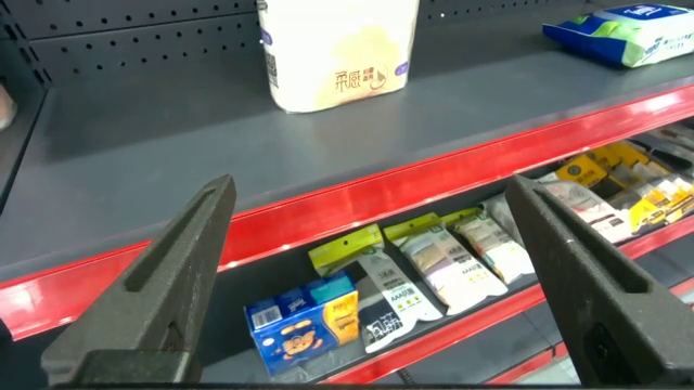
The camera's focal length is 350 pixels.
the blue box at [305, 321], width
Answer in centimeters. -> 15.8 cm
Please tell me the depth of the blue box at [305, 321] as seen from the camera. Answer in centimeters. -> 51.4 cm
